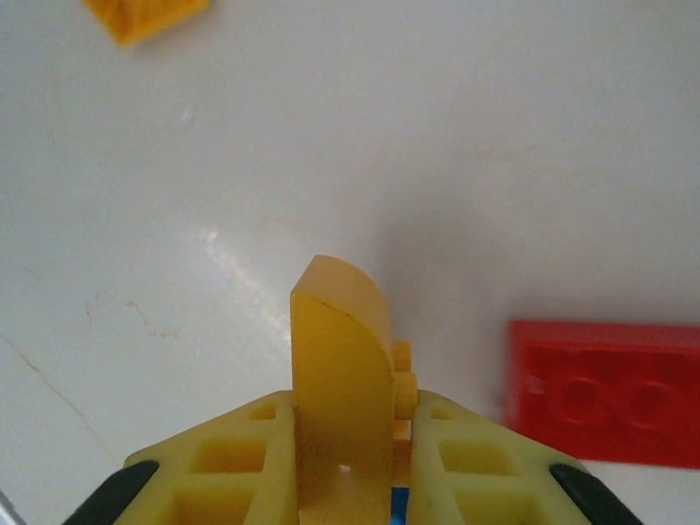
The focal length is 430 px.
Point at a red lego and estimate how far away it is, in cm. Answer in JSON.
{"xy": [606, 393], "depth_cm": 10.9}
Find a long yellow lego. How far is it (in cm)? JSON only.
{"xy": [314, 454], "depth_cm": 7.0}
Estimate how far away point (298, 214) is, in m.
0.14
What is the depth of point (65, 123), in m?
0.14
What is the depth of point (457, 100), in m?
0.12
